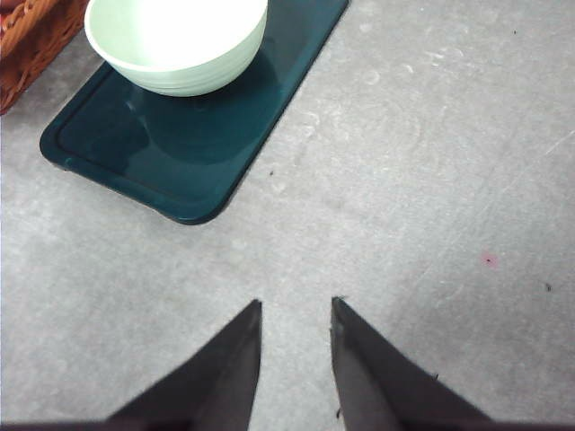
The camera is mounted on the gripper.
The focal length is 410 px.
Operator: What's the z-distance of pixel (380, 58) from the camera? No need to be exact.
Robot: approximately 34 centimeters
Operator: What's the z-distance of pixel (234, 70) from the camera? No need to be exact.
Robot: approximately 29 centimeters
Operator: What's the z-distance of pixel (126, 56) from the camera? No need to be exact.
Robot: approximately 31 centimeters
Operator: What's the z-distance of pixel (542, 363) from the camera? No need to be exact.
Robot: approximately 23 centimeters
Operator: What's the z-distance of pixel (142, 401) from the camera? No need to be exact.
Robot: approximately 7 centimeters
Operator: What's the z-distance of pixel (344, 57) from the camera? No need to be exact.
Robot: approximately 34 centimeters
